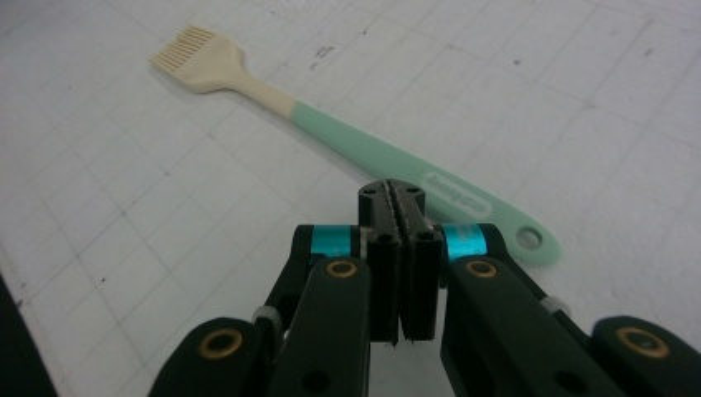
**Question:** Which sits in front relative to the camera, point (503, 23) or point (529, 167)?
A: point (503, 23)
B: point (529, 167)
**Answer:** B: point (529, 167)

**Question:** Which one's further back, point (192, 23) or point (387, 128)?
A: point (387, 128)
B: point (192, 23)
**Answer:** B: point (192, 23)

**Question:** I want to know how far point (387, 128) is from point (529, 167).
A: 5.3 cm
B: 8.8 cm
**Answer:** A: 5.3 cm

